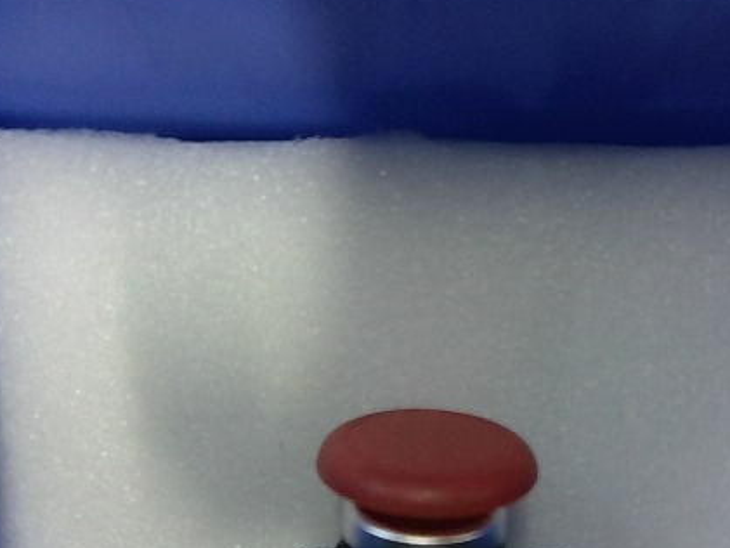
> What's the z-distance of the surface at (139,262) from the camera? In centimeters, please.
16.0
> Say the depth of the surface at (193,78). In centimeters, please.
14.4
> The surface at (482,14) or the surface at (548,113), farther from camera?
surface at (548,113)
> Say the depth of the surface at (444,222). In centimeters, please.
15.8
